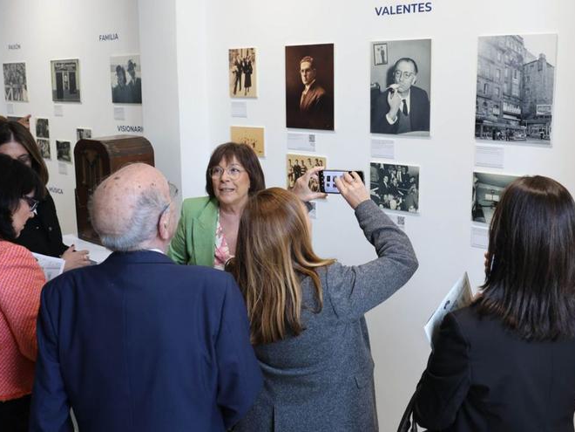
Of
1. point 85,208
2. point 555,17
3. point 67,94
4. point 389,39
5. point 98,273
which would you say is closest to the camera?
point 98,273

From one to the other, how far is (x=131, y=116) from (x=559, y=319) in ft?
15.3

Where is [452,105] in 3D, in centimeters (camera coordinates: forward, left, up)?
(360, -86, 58)

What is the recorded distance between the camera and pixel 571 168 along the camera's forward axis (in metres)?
3.19

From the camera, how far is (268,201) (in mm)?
2115

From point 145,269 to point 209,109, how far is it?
332 cm

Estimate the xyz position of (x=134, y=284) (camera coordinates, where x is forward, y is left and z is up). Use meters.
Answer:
(1.92, 0.43, -0.19)

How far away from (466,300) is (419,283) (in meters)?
1.66

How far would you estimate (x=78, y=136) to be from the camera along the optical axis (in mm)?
6677

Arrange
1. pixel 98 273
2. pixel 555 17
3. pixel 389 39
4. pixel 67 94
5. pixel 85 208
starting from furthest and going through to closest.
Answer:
pixel 67 94
pixel 85 208
pixel 389 39
pixel 555 17
pixel 98 273

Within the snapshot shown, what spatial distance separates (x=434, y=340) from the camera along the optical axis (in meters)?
2.02

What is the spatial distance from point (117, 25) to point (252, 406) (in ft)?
15.0

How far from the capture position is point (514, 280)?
189cm

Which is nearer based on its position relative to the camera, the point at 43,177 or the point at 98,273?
the point at 98,273

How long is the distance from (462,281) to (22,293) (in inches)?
58.4

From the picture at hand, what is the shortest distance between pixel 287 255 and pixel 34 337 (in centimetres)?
98

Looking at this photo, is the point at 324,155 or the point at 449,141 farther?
the point at 324,155

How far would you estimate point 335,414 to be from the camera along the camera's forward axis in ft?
7.38

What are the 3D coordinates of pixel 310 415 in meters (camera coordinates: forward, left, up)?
(2.24, -0.07, -0.65)

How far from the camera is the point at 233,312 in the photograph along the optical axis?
197 centimetres

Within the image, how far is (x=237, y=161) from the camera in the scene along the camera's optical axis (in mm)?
3388

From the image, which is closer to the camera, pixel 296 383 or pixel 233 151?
pixel 296 383

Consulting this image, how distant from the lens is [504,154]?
342cm
